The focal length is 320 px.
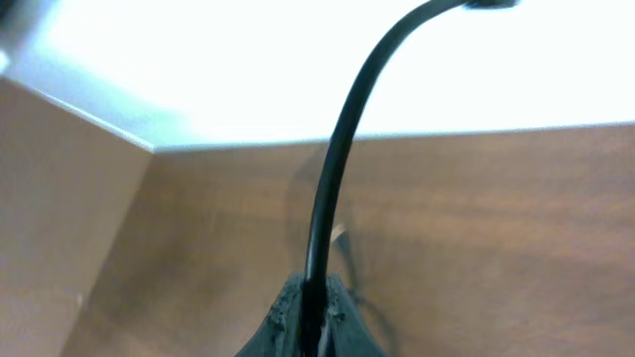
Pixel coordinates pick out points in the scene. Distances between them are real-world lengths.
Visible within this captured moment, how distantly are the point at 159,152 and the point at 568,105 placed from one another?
0.92 m

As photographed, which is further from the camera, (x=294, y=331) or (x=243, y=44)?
(x=243, y=44)

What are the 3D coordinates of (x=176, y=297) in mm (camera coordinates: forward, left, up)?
(608, 263, -230)

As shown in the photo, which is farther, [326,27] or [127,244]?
[127,244]

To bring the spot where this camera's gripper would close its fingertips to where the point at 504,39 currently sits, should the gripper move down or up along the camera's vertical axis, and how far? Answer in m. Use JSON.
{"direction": "up", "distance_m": 0.154}

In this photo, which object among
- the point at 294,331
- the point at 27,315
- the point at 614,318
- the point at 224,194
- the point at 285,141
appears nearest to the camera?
the point at 294,331

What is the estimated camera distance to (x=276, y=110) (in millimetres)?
514

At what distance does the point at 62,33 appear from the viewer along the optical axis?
0.47m

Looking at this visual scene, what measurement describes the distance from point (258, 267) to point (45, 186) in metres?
0.61

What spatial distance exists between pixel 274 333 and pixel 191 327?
58.0 cm

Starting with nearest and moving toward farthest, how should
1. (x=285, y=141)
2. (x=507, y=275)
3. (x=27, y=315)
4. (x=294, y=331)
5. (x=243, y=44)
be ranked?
(x=294, y=331)
(x=507, y=275)
(x=243, y=44)
(x=285, y=141)
(x=27, y=315)

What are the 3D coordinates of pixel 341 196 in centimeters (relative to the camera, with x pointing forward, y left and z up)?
(48.4, -4.1, -2.9)

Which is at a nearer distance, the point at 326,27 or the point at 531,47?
the point at 531,47

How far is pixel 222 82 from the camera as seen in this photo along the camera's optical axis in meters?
0.47

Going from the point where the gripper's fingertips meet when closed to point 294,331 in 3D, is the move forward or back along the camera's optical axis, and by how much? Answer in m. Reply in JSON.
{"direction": "back", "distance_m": 0.032}

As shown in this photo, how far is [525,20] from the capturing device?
25.6 centimetres

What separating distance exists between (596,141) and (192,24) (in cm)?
45.4

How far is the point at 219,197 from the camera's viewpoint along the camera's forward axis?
0.66 metres

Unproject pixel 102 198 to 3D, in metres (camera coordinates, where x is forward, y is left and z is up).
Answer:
(0.842, 0.559, -0.057)

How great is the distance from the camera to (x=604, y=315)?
0.897 ft

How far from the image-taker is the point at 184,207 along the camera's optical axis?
28.46 inches

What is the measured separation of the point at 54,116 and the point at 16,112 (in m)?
0.07

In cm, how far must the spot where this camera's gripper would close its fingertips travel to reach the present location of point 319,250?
1.7

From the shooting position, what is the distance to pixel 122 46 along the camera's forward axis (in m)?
0.46

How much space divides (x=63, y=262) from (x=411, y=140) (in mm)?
864

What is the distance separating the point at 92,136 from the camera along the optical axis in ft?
2.69

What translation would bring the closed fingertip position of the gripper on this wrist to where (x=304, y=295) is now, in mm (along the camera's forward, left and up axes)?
(-16, 2, 6)
